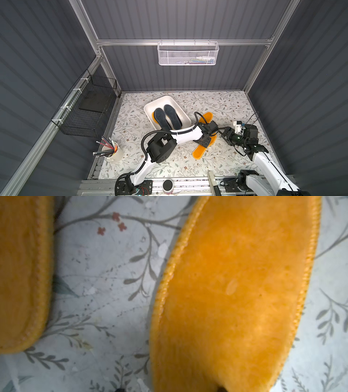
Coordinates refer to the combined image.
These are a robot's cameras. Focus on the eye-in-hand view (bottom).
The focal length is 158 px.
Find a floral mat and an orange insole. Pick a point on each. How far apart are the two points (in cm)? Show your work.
Floral mat: at (102, 276), depth ~ 8.2 cm
Orange insole: at (236, 288), depth ~ 8.0 cm
Offset in the image plane ~ 6.9 cm
Depth offset = 8.2 - 8.0 = 0.2 cm
Straight-line distance = sqrt(offset in the image plane**2 + depth offset**2) = sqrt(6.9**2 + 0.2**2) = 6.9 cm
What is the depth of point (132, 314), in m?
0.086
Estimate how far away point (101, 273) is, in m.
0.082
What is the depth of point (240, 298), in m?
0.081
